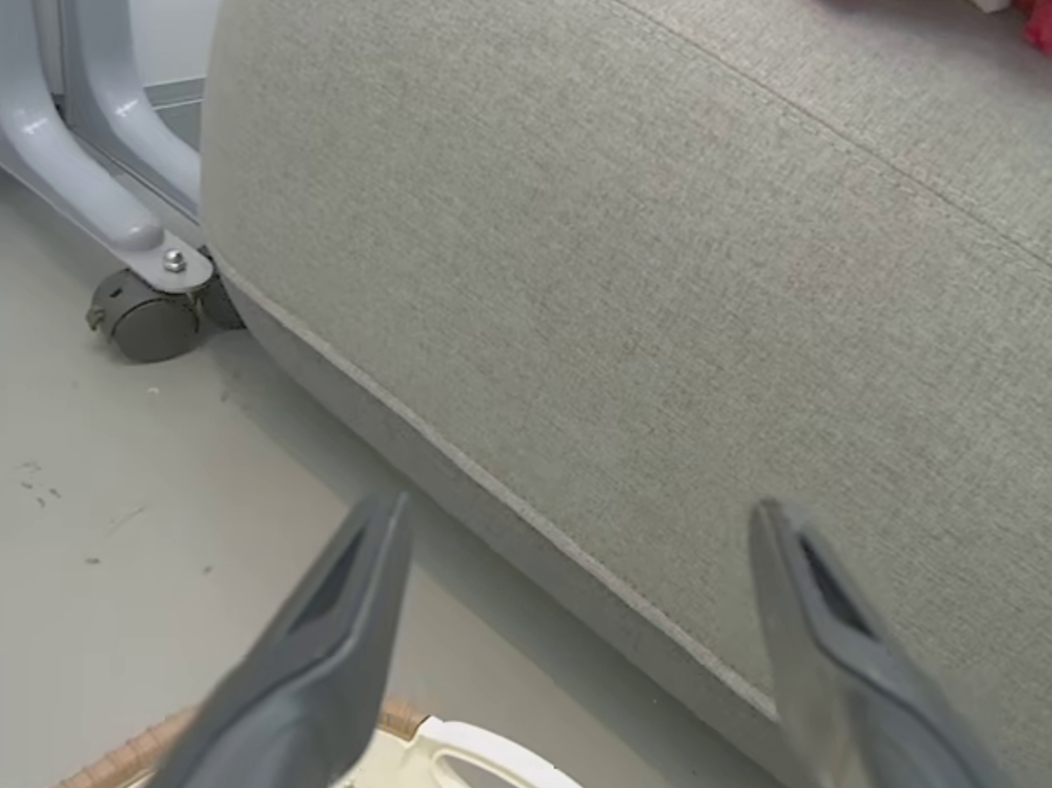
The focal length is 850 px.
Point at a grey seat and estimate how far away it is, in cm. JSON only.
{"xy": [830, 228], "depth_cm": 28.8}
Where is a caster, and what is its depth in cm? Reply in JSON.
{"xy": [146, 313], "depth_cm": 53.3}
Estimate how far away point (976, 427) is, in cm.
28.1
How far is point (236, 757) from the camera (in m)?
0.070
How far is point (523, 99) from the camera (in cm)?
32.3
